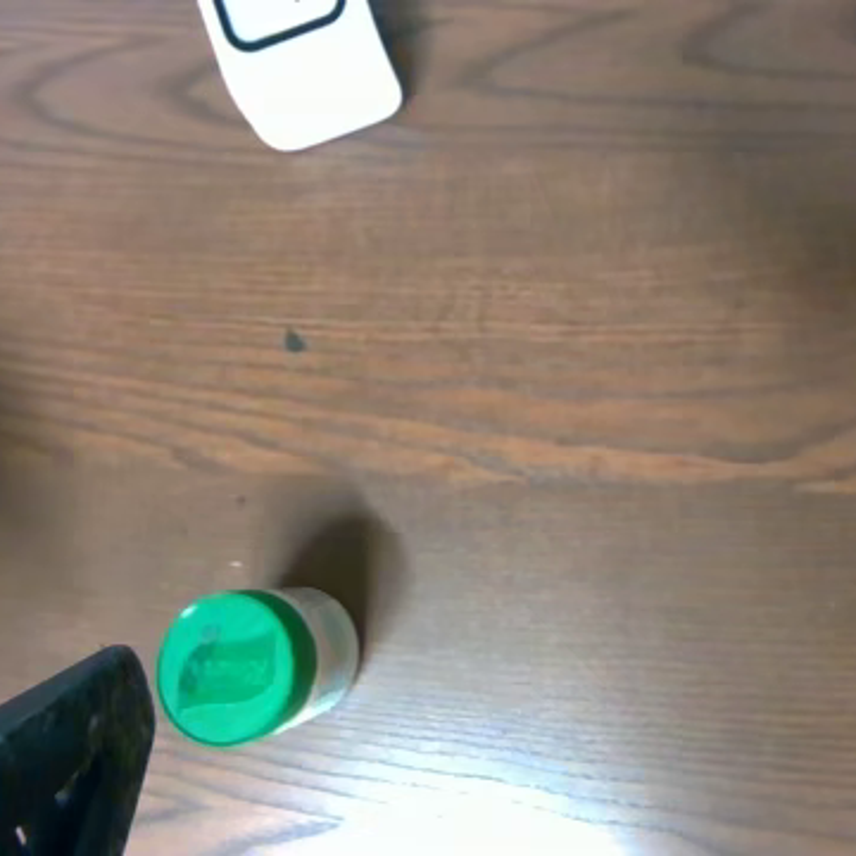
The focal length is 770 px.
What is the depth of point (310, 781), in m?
0.401
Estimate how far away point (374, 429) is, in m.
0.432
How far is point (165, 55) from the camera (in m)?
0.502
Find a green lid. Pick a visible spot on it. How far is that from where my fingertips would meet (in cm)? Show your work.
Where the fingertips would meet: pixel (521, 708), depth: about 9.5 cm
Green lid: pixel (236, 664), depth: about 31.7 cm
Ahead = object depth - fingertip depth = 31.7 - 9.5 = 22.2 cm
Right of the fingertips: about -11.8 cm
Down from the fingertips: about 6.4 cm
Total distance = sqrt(ahead^2 + right^2 + down^2) = sqrt(22.2^2 + (-11.8)^2 + 6.4^2) = 25.9 cm
